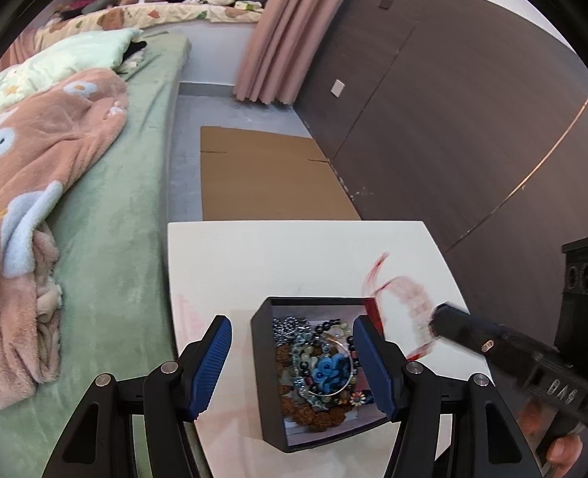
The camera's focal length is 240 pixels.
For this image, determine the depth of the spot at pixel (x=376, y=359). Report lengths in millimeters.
Around 81 millimeters.
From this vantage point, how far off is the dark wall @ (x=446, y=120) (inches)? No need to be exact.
The dark wall @ (x=446, y=120) sits about 26 inches away.
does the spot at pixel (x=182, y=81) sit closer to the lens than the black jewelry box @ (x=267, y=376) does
no
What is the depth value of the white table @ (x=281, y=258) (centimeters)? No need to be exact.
I'd estimate 28 centimeters.
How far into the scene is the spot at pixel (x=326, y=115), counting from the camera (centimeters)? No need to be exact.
That's 129 centimeters.
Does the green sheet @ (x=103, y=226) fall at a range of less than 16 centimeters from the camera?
no
